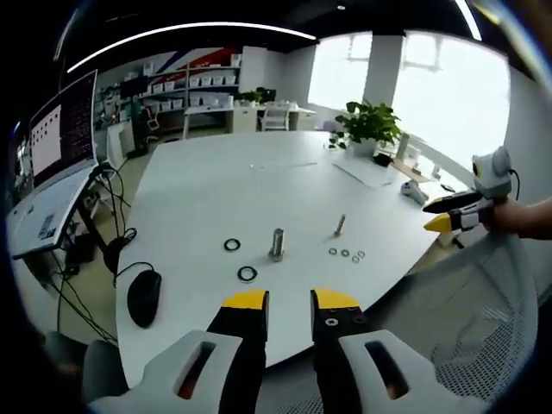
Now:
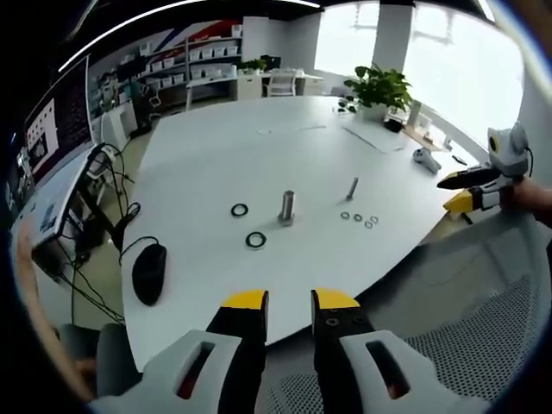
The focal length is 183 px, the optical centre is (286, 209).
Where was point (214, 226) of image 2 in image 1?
[207, 258]
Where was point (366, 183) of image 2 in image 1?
[354, 219]
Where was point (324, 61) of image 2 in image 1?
[317, 96]
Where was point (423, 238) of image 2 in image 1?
[411, 267]
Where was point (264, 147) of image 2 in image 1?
[257, 184]
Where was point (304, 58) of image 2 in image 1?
[298, 91]
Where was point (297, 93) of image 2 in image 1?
[291, 127]
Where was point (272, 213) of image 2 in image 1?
[263, 249]
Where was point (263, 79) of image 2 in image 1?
[258, 112]
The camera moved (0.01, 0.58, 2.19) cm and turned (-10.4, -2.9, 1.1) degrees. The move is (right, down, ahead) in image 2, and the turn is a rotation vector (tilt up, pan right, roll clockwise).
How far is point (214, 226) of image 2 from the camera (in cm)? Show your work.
In image 1: (207, 258)
Lens distortion: too large to triangulate
Depth by eye: about 33.1 cm
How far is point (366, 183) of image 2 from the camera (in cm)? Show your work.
In image 1: (354, 219)
Lens distortion: too large to triangulate
Depth by eye: about 46.0 cm
